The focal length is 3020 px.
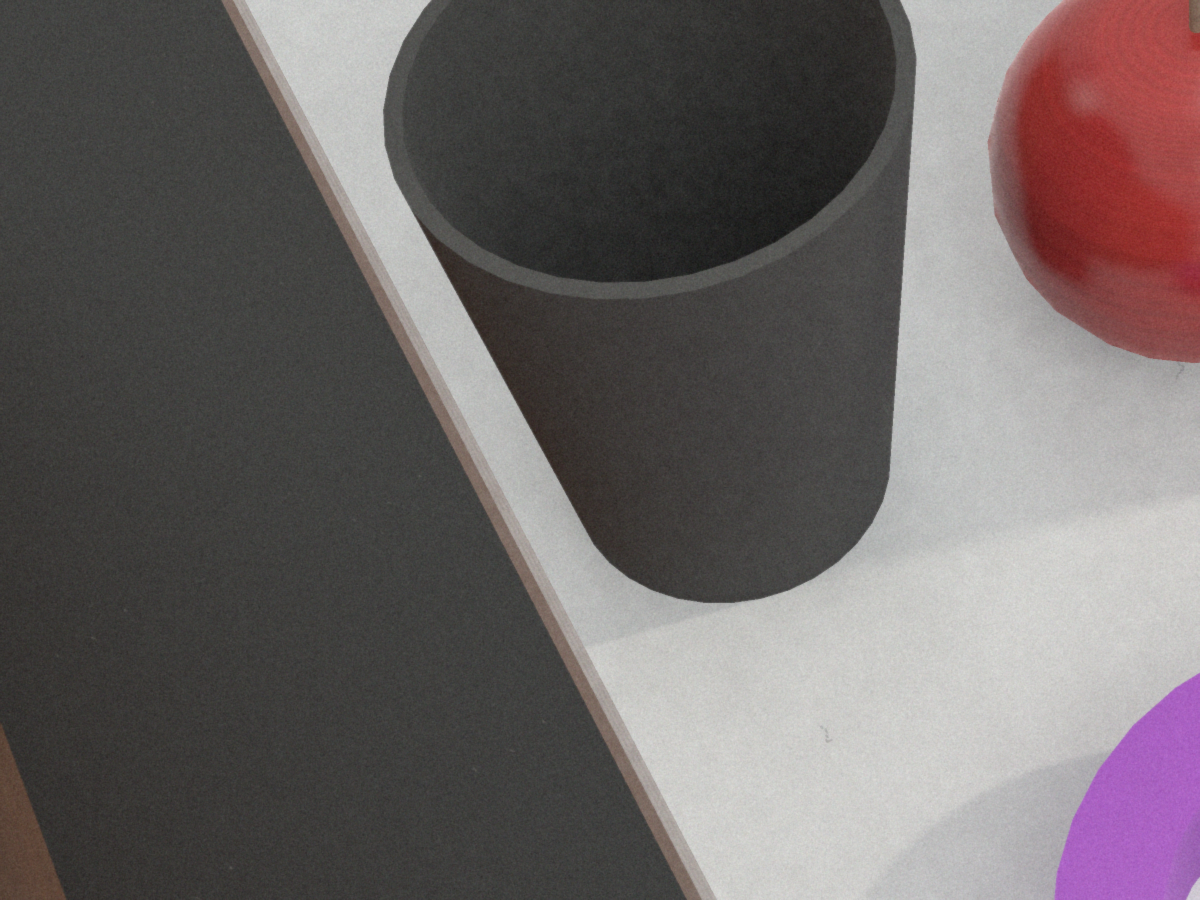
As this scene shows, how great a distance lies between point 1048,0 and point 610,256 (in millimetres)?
119

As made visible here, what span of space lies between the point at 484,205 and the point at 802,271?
0.074 metres

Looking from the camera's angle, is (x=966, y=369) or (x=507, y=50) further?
(x=966, y=369)

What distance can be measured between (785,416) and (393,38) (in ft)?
0.578

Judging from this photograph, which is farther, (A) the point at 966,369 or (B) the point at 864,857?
(A) the point at 966,369

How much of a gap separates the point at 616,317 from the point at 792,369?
3.6cm

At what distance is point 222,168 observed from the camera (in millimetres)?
1784

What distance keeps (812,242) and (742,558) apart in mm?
88

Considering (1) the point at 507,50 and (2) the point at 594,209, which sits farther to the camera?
(2) the point at 594,209

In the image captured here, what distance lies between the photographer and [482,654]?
1563 millimetres

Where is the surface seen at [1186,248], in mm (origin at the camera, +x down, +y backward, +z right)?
(-33, -492, 95)

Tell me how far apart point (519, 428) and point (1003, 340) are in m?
0.089

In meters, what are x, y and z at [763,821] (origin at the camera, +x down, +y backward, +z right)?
(0.061, -0.499, 0.027)

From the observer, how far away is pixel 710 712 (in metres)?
0.512

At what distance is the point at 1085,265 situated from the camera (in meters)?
0.502

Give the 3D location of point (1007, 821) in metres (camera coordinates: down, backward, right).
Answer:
(0.060, -0.492, 0.066)

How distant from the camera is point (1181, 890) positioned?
47.3 centimetres

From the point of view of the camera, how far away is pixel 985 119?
576 millimetres

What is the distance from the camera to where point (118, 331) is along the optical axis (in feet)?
5.661

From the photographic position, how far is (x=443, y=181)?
477 mm

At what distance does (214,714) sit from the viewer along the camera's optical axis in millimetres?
1568
